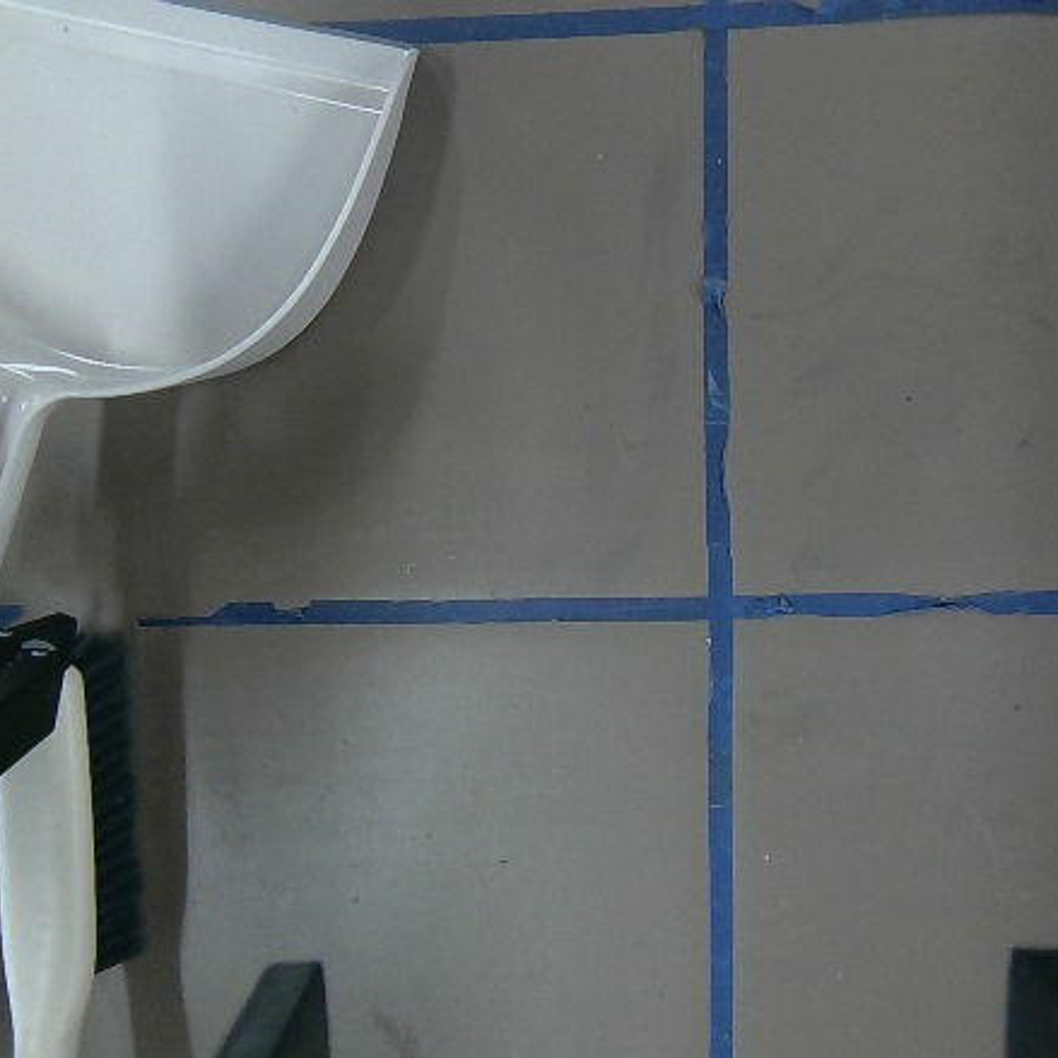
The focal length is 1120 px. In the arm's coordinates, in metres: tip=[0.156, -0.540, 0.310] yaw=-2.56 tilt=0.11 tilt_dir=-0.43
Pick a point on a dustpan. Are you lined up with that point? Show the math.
Dustpan: at (75, 198)
Where the gripper would land: (650, 700)
Offset right in the picture ≈ -0.236 m
Offset up in the picture ≈ 0.215 m
Picture right, in the arm's axes = (cos(yaw), sin(yaw)) = (cos(-2.56), sin(-2.56)) = (-0.836, -0.549)
Picture up, in the arm's axes = (-sin(yaw), cos(yaw)) = (0.549, -0.836)
Move = offset right × picture right + offset up × picture up = -0.236 × (-0.836, -0.549) + 0.215 × (0.549, -0.836) = (0.315, -0.050) m
New position = tip + move = (0.156, -0.540) + (0.315, -0.050) = (0.471, -0.590) m
Distance to move = √(0.315² + (-0.050)²) = 0.319 m
Lined up (within 0.02 m)? 0.319 ≥ 0.02, so no
